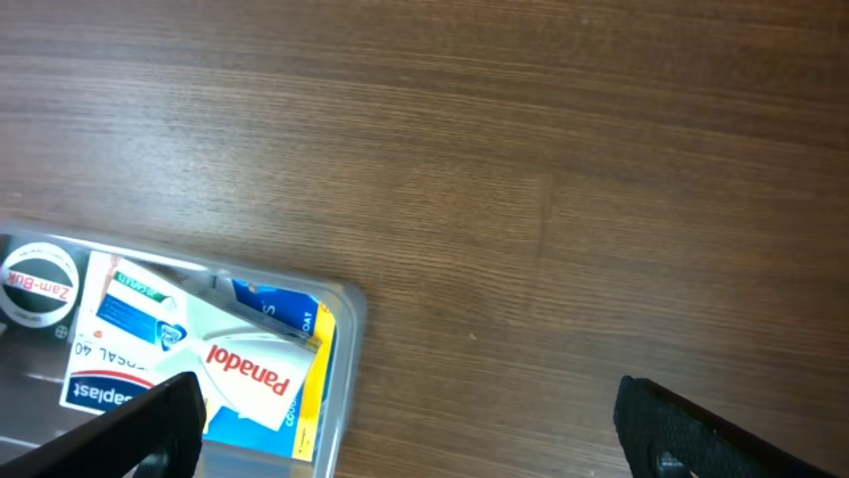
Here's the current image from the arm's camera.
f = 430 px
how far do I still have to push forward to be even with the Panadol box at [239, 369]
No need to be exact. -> about 113 mm
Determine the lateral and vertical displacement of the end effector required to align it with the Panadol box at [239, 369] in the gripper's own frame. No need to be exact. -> 101 mm left / 94 mm down
